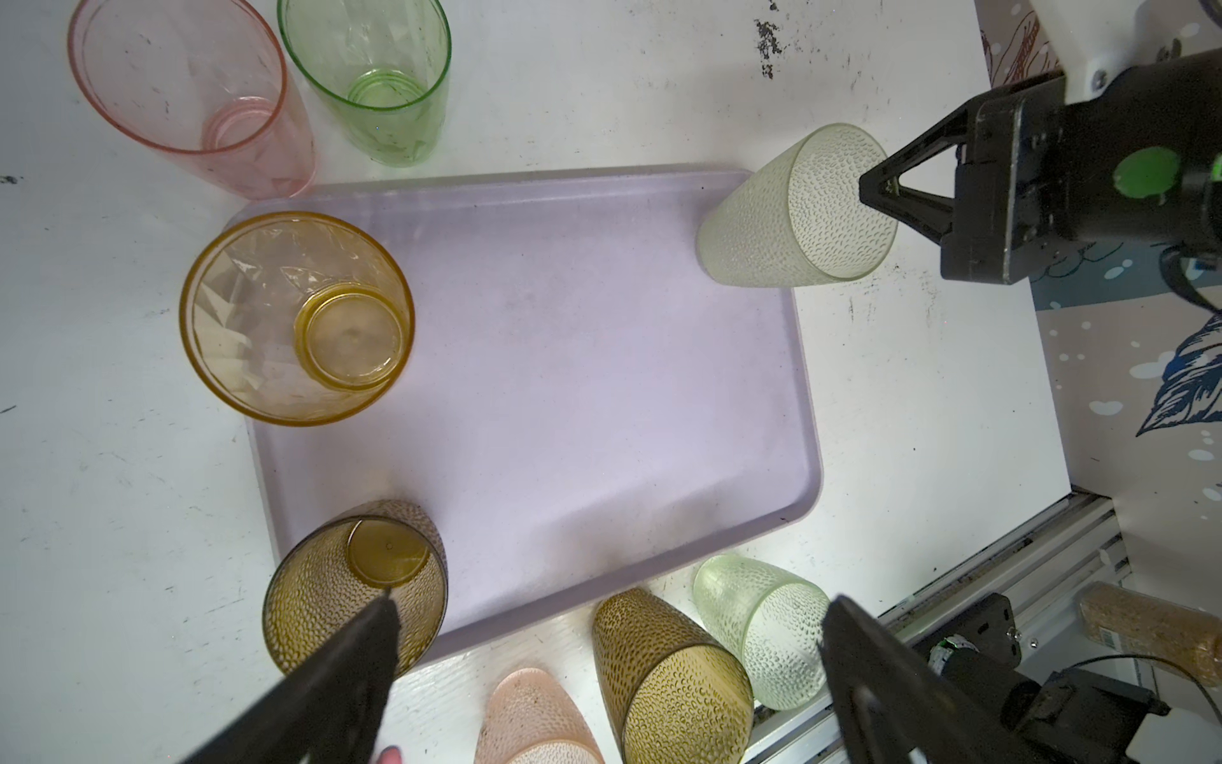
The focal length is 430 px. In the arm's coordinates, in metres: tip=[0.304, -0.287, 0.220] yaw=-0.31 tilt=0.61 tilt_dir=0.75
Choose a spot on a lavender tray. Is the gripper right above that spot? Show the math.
Lavender tray: pixel (562, 370)
Spot straight below the gripper: (504, 472)
Offset right in the image ≈ 0.038 m
Offset up in the image ≈ 0.065 m
Image right, in the arm's axes = (cos(yaw), sin(yaw)) = (cos(-0.31), sin(-0.31)) = (0.952, -0.305)
Image up, in the arm's axes = (-sin(yaw), cos(yaw)) = (0.305, 0.952)
Move = offset right * image right + offset up * image up = 0.038 * (0.952, -0.305) + 0.065 * (0.305, 0.952) = (0.056, 0.050) m
New position = tip + move = (0.304, -0.287) + (0.056, 0.050) = (0.360, -0.237) m
Distance to move = sqrt(0.056^2 + 0.050^2) = 0.075 m
Lined up (within 0.02 m)? 0.075 >= 0.02, so no
